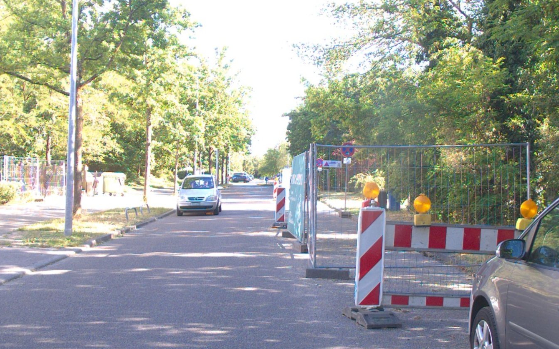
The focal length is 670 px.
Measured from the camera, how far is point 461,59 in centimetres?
1749

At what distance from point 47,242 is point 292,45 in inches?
520

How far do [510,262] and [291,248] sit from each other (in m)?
9.96

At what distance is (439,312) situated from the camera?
25.5 feet

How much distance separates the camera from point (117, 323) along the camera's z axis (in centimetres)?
709

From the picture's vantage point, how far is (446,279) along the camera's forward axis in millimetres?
10587

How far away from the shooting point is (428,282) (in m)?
10.2

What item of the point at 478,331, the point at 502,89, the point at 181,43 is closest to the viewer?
the point at 478,331

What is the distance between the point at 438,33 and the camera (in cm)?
2068

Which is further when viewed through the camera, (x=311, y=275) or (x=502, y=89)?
(x=502, y=89)

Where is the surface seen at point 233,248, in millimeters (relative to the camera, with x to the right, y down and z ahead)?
(-990, 1506, 14435)

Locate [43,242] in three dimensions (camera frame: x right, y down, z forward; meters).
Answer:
(-5.19, 1.42, 14.91)

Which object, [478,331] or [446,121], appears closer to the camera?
[478,331]

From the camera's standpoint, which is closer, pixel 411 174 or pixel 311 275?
pixel 311 275

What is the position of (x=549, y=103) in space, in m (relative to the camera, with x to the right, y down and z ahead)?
(4.76, -1.20, 11.79)

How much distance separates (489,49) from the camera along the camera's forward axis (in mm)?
16312

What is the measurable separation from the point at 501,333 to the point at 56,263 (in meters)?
9.43

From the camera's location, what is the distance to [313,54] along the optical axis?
2588cm

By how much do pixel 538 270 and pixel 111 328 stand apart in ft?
14.2

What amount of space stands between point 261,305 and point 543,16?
237 inches

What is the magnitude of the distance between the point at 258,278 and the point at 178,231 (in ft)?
31.3

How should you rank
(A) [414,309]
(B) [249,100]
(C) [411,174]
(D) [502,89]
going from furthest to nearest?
(B) [249,100]
(C) [411,174]
(D) [502,89]
(A) [414,309]

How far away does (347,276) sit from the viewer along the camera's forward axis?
1039cm
